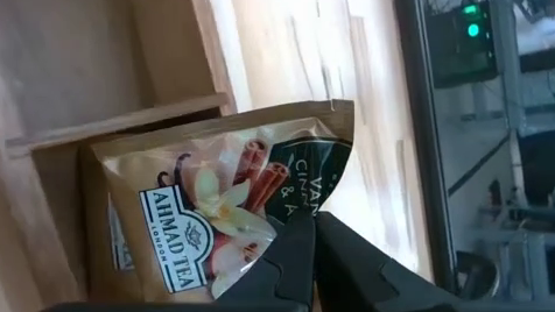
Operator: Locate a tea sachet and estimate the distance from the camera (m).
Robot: 217,198, 0.108 metres
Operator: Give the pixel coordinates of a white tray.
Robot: not in view
